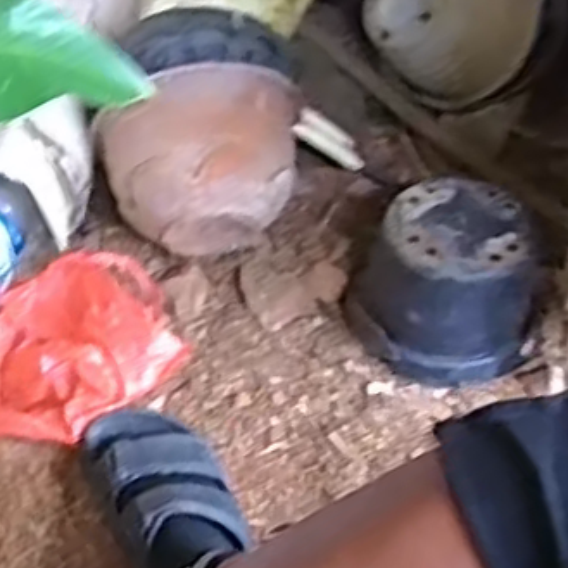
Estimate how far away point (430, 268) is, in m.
0.86
